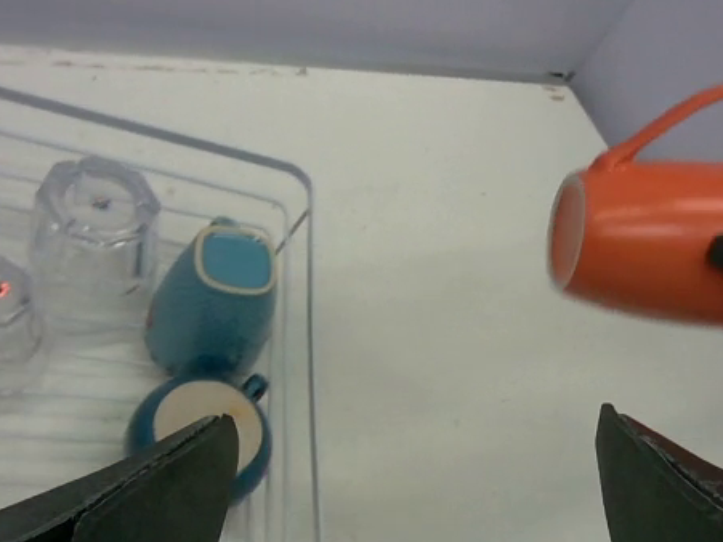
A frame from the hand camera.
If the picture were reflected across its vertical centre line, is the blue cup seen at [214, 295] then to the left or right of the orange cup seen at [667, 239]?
Right
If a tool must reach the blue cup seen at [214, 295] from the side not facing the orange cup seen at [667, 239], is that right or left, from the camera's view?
Left
